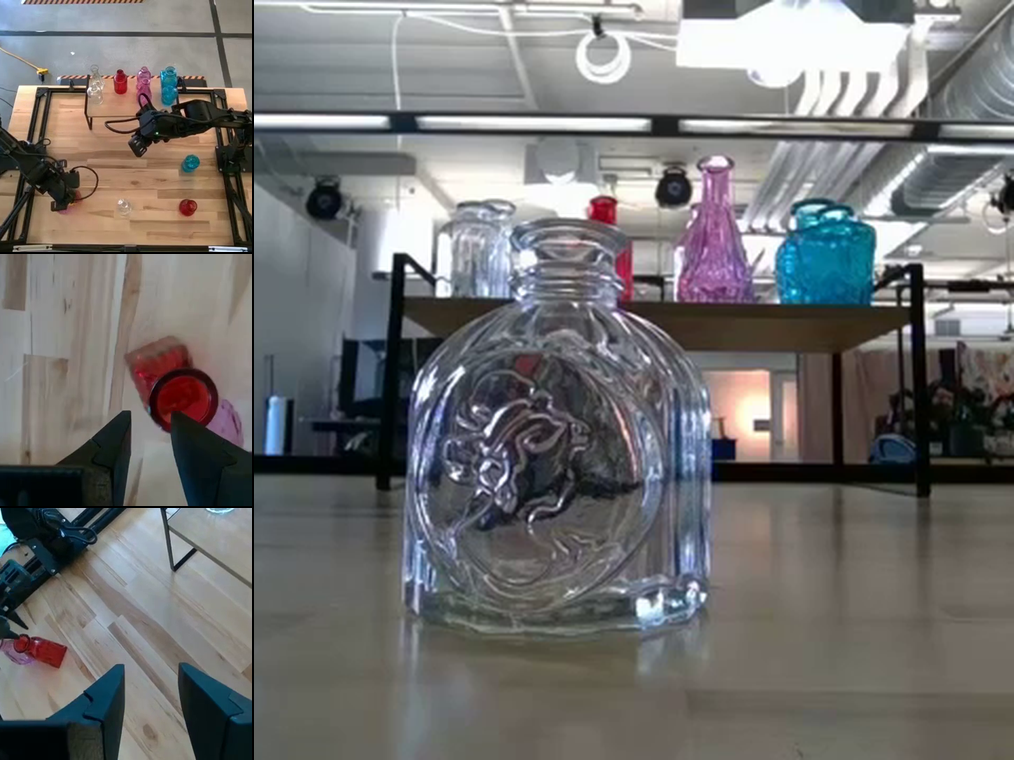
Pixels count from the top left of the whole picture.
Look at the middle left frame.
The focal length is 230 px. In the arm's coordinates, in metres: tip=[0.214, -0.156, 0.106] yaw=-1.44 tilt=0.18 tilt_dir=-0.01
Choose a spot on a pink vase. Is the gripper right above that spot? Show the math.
Pink vase: pixel (229, 423)
Spot straight below the gripper: (141, 381)
Error right in the image ~ 0.095 m
Error up in the image ~ -0.048 m
Image right, in the arm's axes = (cos(yaw), sin(yaw)) = (cos(-1.44), sin(-1.44)) = (0.130, -0.991)
Image up, in the arm's axes = (-sin(yaw), cos(yaw)) = (0.991, 0.130)
Move = error right * image right + error up * image up = 0.095 * (0.130, -0.991) + (-0.048) * (0.991, 0.130) = (-0.035, -0.100) m
Target = tip + move = (0.214, -0.156) + (-0.035, -0.100) = (0.179, -0.256) m
Distance to move = sqrt((-0.035)**2 + (-0.100)**2) = 0.106 m
Lined up (within 0.02 m)? 0.106 >= 0.02, so no
